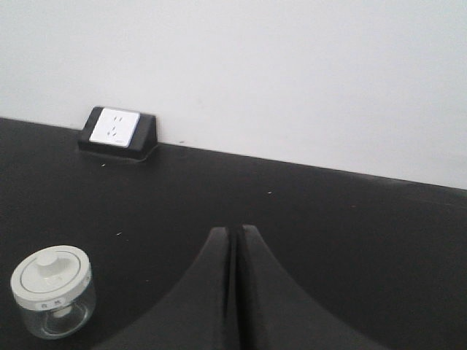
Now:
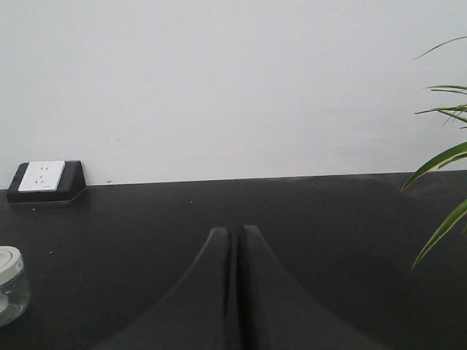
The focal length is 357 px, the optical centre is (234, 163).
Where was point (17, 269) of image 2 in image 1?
[85, 283]
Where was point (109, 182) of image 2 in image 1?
[182, 143]
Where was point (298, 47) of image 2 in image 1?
[450, 26]
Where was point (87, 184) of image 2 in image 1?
[159, 140]
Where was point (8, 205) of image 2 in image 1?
[78, 153]
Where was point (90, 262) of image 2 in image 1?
[158, 257]
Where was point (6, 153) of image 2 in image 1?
[81, 93]
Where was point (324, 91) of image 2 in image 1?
[465, 87]
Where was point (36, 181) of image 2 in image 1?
[109, 133]
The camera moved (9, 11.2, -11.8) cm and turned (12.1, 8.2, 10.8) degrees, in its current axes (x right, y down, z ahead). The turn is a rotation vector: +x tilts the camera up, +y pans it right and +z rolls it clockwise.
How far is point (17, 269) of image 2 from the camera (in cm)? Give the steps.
Same point in image 1: (85, 283)
Lens distortion: small
With the camera's turn undone = (85, 283) rotated by (-12.1, -8.2, -10.8) degrees = (38, 426)
Parallax in y = 426 - 269 = 157 px
Pixels from centre = 426 - 163 = 263 px
Depth = (focal length · move down - pixels from centre · move ahead) / parallax = (357 · 11.2 - 263 · (-11.8)) / 157 = (3998.4 - (-3103.4)) / 157 = 7101.8 / 157 = 45.2 cm
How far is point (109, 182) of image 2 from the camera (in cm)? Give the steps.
Same point in image 1: (182, 143)
Lens distortion: small
With the camera's turn undone = (182, 143) rotated by (-12.1, -8.2, -10.8) degrees = (132, 235)
Parallax in y = 235 - 182 = 53 px
Pixels from centre = 235 - 163 = 72 px
Depth = (focal length · move down - pixels from centre · move ahead) / parallax = (357 · 11.2 - 72 · (-11.8)) / 53 = (3998.4 - (-849.6)) / 53 = 4848 / 53 = 91.5 cm
